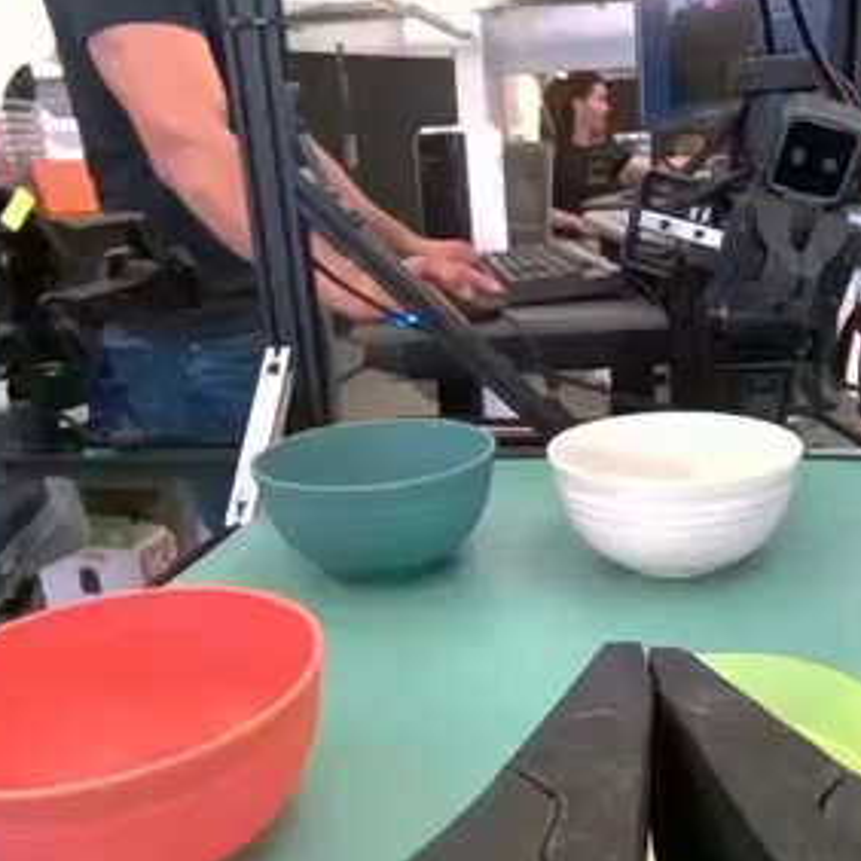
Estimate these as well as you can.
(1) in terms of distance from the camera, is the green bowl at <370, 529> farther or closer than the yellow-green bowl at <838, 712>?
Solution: Farther
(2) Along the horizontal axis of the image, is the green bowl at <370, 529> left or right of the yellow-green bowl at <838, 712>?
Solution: Left
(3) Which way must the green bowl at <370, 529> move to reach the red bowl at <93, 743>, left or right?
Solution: Left
